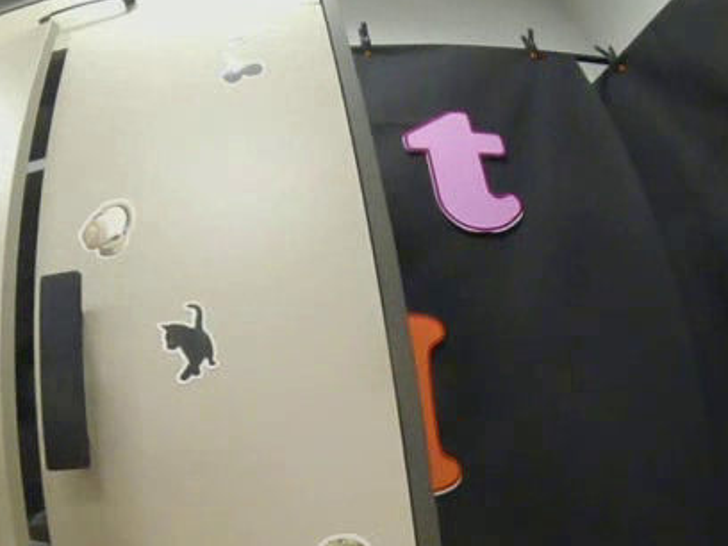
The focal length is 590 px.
depth of the spot at x=318, y=9 (centimeters): 53.6
depth of the spot at x=300, y=398 (centimeters): 35.8
depth of the spot at x=557, y=347 (centimeters): 87.7
depth of the spot at x=432, y=297 (centimeters): 90.5
depth of the spot at x=705, y=109 (centimeters): 87.2
depth of the spot at x=523, y=79 (centimeters): 113.7
